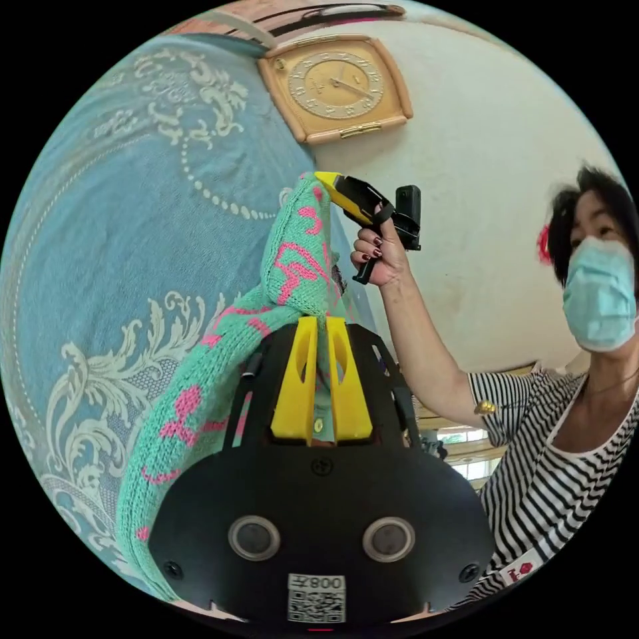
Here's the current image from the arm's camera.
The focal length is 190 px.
Question: Is point (376, 319) at a shallower depth than point (174, 346)? (Y/N)
Answer: N

Question: Estimate how far from the lens point (365, 273) is. Answer in cm. Just the number.
Answer: 28.4

Question: Compute the depth of point (227, 261) in camera coordinates. Answer in cm. Just the number.
Answer: 22.7

Question: Depth estimate for point (200, 305), please. Answer in cm. Just the number.
Answer: 18.7

Question: I want to know how far point (252, 208) is from point (227, 261). Answer in cm. Just the number.
Answer: 12.3

